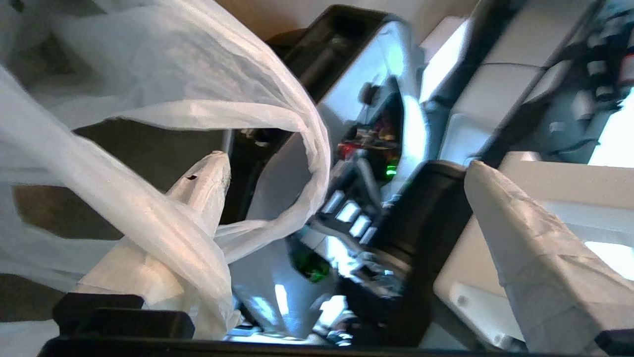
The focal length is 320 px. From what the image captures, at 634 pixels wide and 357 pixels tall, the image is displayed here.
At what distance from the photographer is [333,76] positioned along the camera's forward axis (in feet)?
1.173

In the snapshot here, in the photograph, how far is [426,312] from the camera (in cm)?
36.9

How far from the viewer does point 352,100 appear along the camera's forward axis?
39.8 centimetres

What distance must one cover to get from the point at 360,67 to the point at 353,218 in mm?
399

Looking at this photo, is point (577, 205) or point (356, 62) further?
point (356, 62)

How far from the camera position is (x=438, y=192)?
1.421 ft

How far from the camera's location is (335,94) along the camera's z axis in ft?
1.189

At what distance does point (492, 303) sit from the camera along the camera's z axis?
313 millimetres

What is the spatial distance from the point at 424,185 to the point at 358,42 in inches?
8.36

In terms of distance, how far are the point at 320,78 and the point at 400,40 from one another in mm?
155

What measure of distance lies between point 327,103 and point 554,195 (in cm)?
24.5

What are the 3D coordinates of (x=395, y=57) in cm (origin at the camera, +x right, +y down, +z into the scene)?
(11.1, -17.6, 44.3)

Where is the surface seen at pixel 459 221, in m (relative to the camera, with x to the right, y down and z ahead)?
(0.172, 0.045, 0.383)

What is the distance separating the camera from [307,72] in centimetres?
35.4

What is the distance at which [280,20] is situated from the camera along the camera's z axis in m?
0.600

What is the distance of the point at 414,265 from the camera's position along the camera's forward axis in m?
0.408

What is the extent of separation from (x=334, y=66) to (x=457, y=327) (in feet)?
1.066

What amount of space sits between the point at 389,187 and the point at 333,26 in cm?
43.5

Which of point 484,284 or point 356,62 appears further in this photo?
point 356,62

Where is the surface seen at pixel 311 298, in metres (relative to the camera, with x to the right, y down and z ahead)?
(-0.007, 0.226, 0.637)
